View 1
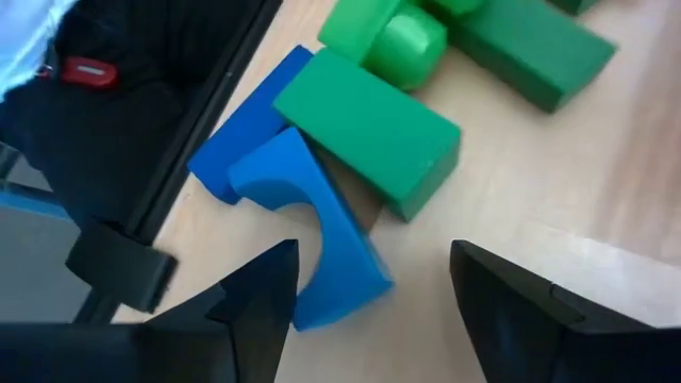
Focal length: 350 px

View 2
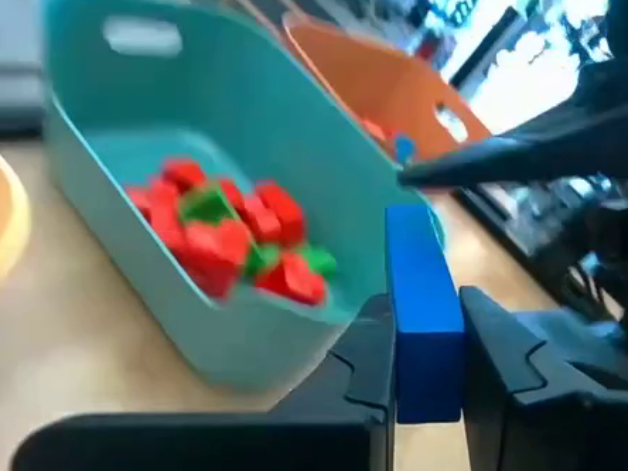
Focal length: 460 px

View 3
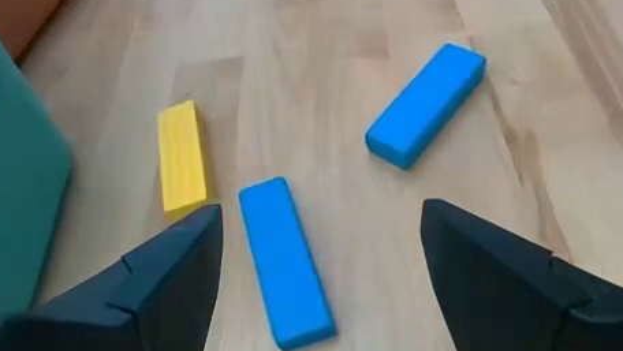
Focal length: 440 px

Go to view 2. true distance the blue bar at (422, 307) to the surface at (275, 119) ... 34.9 centimeters
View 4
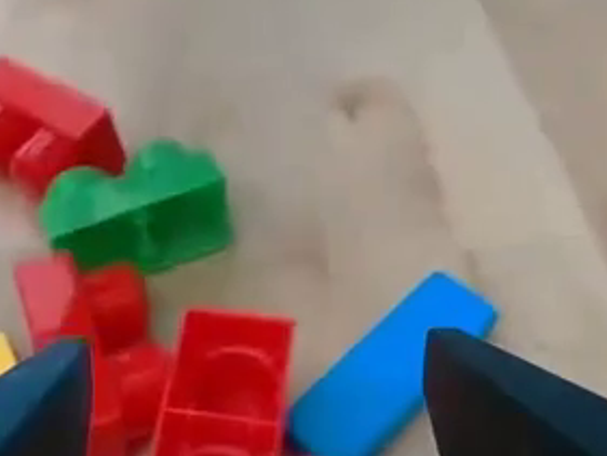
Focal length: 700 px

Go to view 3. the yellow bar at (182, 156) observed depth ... 23.5 centimeters
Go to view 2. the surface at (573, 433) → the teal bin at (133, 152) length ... 41.1 centimeters
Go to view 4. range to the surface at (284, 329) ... 19.3 centimeters
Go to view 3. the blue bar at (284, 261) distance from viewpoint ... 19.3 centimeters
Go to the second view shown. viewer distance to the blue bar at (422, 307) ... 8.8 centimeters
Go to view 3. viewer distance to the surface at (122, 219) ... 23.6 centimeters
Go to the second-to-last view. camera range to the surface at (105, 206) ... 24.3 centimeters
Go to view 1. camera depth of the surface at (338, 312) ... 9.8 centimeters
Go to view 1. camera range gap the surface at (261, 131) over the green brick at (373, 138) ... 3.3 centimeters
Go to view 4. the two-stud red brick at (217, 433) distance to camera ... 17.6 centimeters
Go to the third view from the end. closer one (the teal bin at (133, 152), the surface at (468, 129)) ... the teal bin at (133, 152)
